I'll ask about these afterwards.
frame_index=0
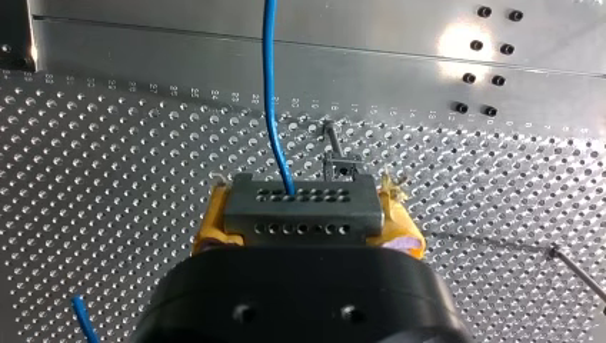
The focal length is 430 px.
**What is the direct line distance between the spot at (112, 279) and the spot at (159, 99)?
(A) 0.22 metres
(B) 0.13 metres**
A

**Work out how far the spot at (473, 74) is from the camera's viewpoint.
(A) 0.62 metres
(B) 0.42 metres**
B

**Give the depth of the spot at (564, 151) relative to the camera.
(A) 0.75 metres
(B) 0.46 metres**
B

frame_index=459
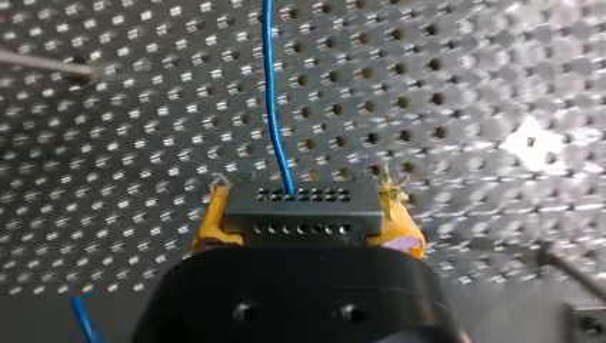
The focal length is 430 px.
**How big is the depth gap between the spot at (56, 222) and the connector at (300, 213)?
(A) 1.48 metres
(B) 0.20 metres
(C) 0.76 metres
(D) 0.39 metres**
B

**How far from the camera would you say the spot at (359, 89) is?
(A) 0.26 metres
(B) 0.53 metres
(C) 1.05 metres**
A

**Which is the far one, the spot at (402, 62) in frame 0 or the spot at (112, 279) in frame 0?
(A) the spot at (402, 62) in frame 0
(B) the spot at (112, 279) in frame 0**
B

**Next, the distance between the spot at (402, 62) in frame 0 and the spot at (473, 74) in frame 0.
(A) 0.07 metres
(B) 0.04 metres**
A

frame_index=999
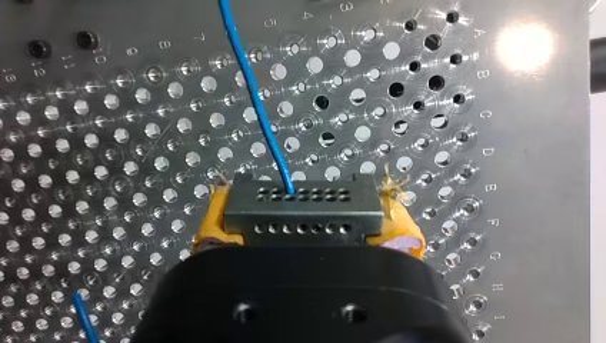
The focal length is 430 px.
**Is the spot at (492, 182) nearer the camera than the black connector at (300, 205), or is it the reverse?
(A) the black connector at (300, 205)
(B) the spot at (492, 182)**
A

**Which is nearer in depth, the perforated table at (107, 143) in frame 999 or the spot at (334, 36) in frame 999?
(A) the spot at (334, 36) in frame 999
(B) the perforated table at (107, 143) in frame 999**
A

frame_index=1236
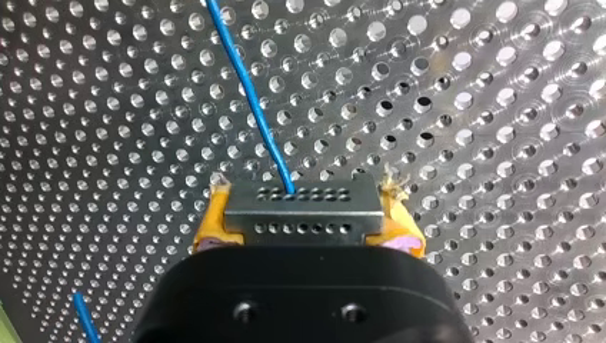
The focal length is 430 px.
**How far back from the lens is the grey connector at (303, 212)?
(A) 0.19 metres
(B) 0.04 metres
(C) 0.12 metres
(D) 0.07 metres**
C

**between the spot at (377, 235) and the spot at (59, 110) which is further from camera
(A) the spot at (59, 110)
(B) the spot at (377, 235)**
A

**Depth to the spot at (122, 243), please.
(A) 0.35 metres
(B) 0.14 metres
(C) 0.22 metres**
A

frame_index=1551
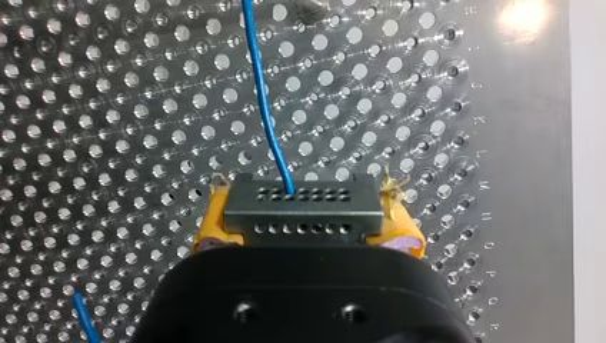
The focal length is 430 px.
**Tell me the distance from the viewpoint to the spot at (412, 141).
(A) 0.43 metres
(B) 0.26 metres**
B

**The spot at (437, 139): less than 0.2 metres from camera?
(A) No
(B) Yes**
A

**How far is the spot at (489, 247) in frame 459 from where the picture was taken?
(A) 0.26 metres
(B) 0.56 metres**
A

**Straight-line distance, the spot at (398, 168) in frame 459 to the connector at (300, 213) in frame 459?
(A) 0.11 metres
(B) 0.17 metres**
B

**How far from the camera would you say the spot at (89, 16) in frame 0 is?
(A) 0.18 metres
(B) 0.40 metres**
B

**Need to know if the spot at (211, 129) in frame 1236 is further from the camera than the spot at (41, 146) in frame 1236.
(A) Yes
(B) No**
B

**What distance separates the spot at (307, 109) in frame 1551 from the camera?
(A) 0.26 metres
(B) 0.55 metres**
A

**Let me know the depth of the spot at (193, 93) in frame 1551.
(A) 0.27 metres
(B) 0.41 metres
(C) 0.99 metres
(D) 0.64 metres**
A

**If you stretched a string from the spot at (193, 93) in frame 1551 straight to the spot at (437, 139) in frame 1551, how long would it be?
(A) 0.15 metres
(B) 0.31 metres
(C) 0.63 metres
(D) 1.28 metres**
A

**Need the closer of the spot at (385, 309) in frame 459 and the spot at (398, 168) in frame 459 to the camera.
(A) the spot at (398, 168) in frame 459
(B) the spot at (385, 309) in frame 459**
B

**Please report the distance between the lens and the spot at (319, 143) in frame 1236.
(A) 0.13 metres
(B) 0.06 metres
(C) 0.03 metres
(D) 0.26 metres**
D

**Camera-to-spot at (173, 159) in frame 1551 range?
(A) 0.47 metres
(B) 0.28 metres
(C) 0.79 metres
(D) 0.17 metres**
B

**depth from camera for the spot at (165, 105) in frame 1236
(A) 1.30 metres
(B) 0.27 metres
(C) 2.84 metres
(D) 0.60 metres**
B

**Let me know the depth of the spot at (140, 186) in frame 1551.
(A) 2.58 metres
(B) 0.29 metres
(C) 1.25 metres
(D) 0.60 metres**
B

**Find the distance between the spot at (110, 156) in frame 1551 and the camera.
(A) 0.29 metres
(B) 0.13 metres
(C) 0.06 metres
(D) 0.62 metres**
A

